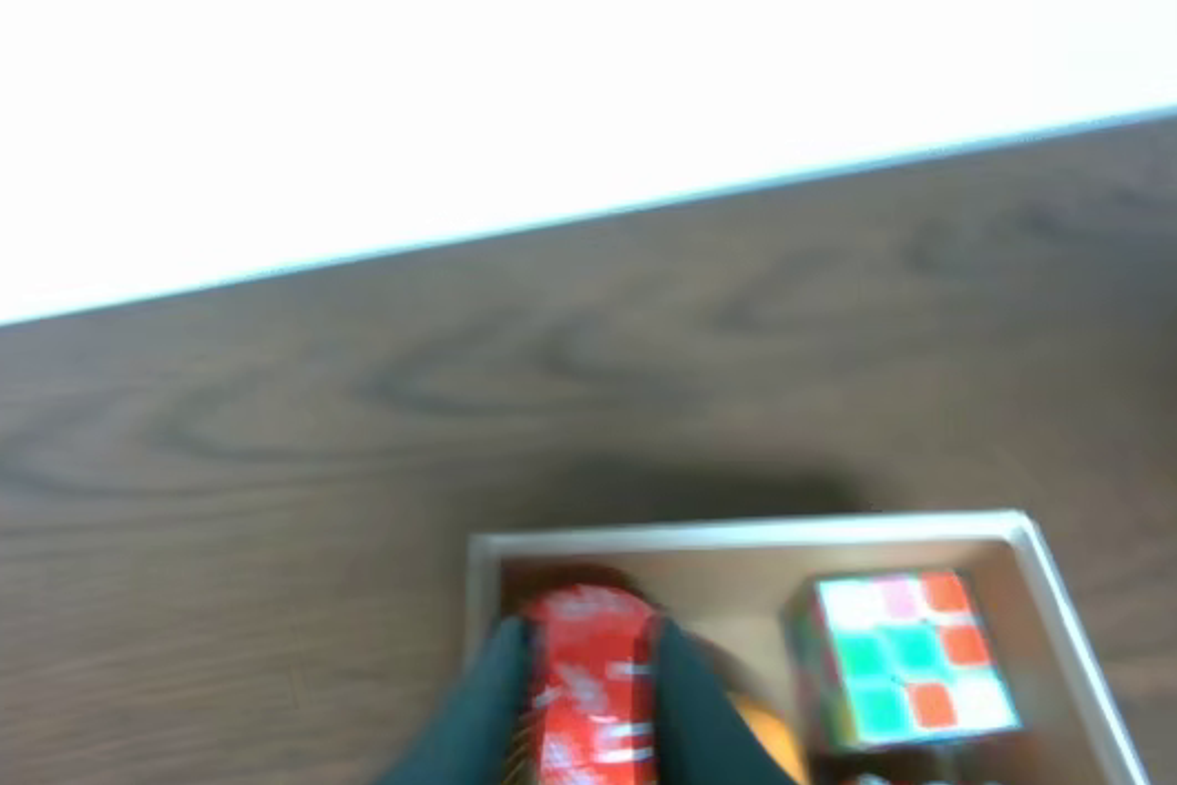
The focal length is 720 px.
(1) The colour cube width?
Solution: A grasp on the colour cube requires a jaw opening of about 2.7 inches.
